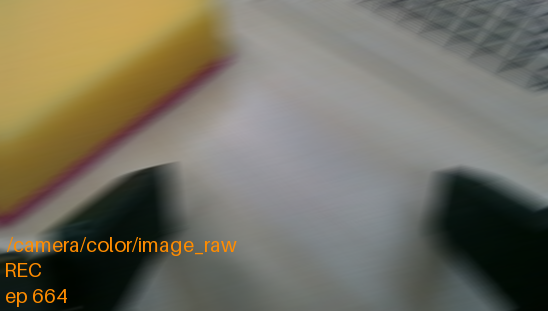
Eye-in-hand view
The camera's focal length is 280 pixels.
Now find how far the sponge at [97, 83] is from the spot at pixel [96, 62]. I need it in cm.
0.8 centimetres
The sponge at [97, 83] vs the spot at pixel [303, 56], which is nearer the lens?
the sponge at [97, 83]
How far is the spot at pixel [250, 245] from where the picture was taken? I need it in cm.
9.5 centimetres
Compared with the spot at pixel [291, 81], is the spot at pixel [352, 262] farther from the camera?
no
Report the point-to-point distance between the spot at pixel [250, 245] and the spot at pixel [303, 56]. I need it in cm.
9.0 centimetres
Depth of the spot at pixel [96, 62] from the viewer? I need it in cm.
9.5 centimetres
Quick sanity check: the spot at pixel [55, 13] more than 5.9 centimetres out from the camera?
yes
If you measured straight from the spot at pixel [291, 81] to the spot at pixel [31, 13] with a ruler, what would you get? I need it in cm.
10.5 centimetres
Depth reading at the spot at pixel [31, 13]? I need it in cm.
10.7 centimetres
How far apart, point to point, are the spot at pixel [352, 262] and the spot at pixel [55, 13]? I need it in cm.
14.2 centimetres
